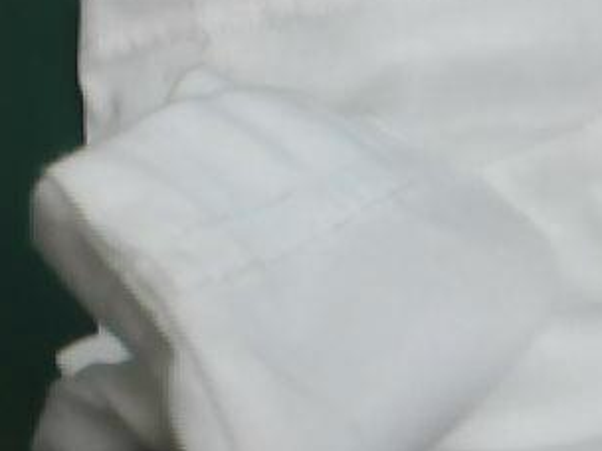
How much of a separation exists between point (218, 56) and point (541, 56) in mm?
83

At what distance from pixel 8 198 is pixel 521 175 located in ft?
0.433

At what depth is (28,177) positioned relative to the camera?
0.834 ft

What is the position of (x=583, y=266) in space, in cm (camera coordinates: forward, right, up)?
(24.9, 6.9, -1.0)

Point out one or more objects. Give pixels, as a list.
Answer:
- T-shirt (472, 325)

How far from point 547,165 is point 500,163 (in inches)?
0.46

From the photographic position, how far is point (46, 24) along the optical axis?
26.3 cm

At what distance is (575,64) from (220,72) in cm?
9.1

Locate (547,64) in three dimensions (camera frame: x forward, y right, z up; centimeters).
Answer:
(25.9, 6.3, 4.1)

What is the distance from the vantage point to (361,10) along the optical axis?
0.861 ft

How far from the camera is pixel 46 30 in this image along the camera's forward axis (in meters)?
0.262

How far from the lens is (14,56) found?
0.261m

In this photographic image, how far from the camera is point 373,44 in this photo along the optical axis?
0.854 ft

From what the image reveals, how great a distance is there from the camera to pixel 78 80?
25.9 cm

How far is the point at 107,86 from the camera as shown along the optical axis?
259 millimetres
